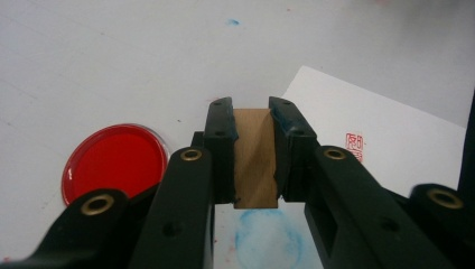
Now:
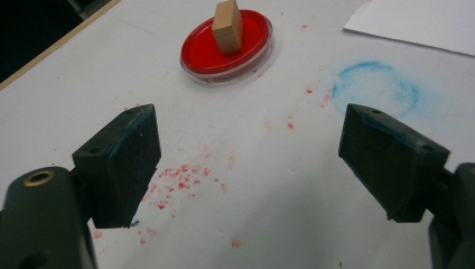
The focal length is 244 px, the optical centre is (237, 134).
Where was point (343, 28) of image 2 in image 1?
hidden
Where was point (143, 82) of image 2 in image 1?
[9, 217]
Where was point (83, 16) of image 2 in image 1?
out of view
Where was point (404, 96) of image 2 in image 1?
[292, 248]
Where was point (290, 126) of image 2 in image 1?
out of view
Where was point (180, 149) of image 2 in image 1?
out of view
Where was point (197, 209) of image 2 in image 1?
out of view
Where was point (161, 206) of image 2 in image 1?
out of view
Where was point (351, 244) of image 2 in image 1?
out of view
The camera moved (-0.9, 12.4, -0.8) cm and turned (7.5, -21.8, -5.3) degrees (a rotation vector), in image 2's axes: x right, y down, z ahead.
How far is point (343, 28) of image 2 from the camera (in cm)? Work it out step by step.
In image 1: hidden, so can't triangulate
Depth by eye ≈ 18.3 cm
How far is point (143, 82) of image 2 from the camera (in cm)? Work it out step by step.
In image 1: (9, 217)
Lens distortion: small
Corrected for the turn = (9, 217) rotated by (-7.5, 21.8, 5.3) degrees = (130, 217)
Parallax in y = 217 - 82 = 135 px
Pixels from centre = 217 - 134 = 83 px
Depth = (focal length × move down - pixels from centre × move ahead) / parallax = (244 × 12.4 - 83 × (-0.8)) / 135 = (3025.6 - (-66.4)) / 135 = 3092 / 135 = 22.9 cm
